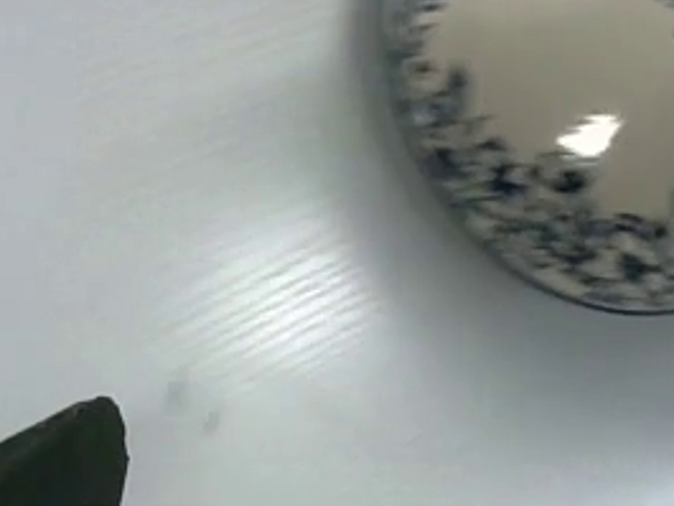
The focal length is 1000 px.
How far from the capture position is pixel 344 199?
0.38 m

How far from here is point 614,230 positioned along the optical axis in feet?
1.33

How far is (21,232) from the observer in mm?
353

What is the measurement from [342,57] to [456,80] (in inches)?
1.79

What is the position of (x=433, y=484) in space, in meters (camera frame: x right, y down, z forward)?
(0.038, 0.090, 0.382)

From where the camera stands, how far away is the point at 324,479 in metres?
0.37

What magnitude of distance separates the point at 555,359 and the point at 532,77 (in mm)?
116

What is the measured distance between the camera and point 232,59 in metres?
0.38

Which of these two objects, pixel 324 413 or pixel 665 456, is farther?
pixel 665 456

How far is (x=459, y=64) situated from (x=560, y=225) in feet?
0.25

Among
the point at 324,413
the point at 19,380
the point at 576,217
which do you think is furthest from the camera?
the point at 576,217

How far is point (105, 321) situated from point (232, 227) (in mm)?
56

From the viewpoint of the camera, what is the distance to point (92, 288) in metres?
0.36

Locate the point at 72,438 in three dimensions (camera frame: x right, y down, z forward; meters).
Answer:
(-0.034, 0.024, 0.134)

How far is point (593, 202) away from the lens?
40.5 cm

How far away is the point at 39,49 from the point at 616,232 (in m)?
0.23

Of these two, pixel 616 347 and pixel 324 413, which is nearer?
pixel 324 413

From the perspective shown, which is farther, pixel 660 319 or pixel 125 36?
pixel 660 319

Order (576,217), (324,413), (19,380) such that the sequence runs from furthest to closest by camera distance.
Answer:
(576,217) → (324,413) → (19,380)

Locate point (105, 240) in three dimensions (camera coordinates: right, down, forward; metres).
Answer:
(-0.080, -0.004, 0.360)

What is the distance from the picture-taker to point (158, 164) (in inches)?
14.45

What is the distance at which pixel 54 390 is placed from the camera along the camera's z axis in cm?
35.1

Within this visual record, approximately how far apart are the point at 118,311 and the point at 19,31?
10.1 cm
